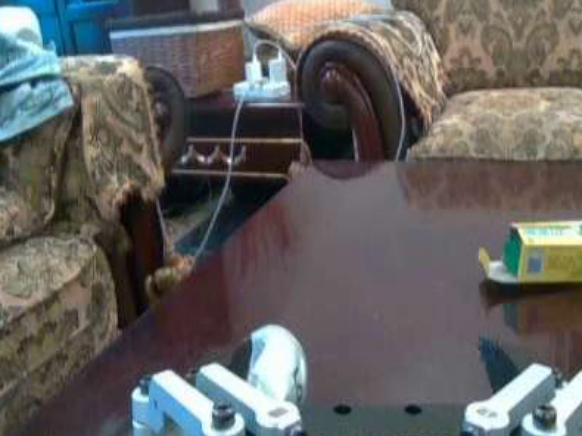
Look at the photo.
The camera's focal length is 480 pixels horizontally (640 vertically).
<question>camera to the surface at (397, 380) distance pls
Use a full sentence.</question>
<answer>From the look of it, the surface at (397, 380) is 0.40 m from the camera.</answer>
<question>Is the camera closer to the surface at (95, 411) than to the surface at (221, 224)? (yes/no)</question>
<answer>Yes.</answer>
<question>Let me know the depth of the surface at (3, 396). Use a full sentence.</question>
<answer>The camera sees the surface at (3, 396) at a depth of 0.78 m.</answer>
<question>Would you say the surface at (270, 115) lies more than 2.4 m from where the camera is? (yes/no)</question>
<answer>No.</answer>
